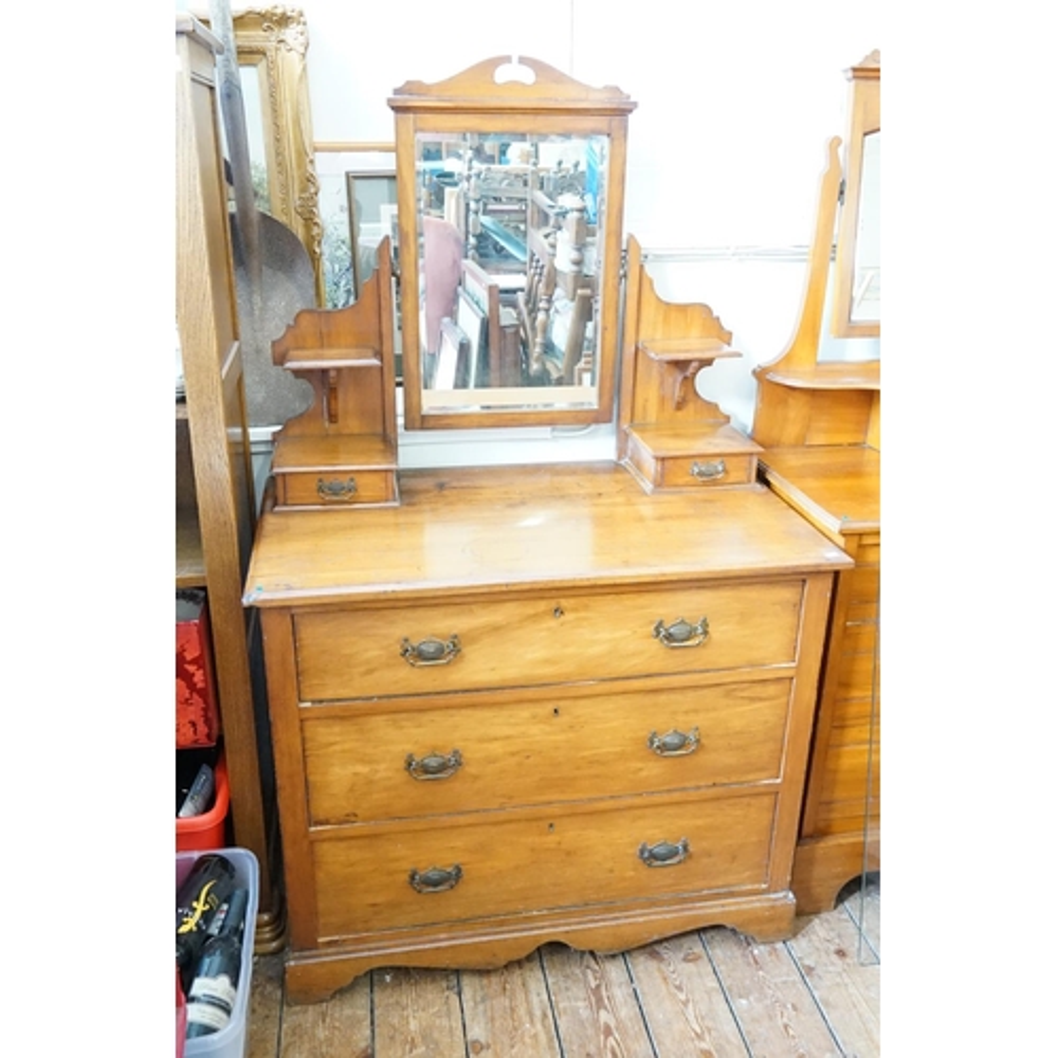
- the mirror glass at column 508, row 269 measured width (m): 0.35
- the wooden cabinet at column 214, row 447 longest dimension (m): 1.67
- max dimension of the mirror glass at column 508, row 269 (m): 0.54
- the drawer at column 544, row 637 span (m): 0.90
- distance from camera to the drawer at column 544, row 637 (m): 2.52
